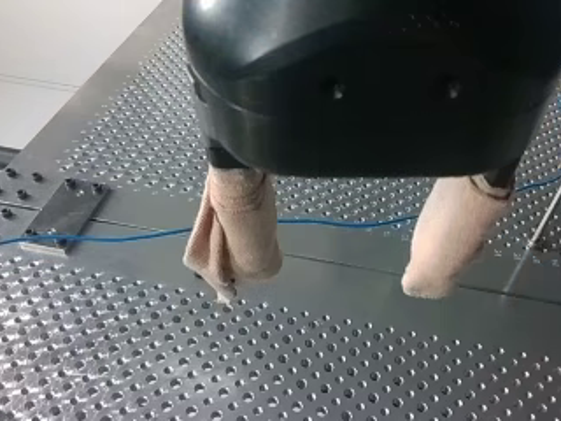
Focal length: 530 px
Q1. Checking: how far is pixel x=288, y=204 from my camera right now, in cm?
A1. That's 59.6 centimeters.

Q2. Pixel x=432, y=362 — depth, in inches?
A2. About 17.9 inches from the camera.

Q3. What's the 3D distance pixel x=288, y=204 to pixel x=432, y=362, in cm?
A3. Around 23.4 centimeters.

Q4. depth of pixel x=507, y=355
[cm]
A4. Approximately 46.1 centimeters.

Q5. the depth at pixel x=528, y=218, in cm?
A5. Pixel x=528, y=218 sits about 59.5 centimeters away.

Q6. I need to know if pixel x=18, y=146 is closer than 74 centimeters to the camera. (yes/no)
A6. no

